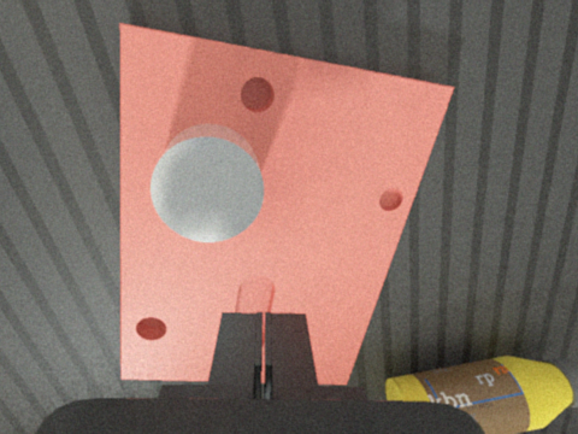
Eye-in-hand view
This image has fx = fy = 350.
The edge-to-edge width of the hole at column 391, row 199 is 1.2 centimetres.
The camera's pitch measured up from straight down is 27 degrees.
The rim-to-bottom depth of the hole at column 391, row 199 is 0.5 centimetres.
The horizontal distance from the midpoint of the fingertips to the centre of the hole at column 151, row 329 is 7.1 centimetres.
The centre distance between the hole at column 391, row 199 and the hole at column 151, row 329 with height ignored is 14.5 centimetres.
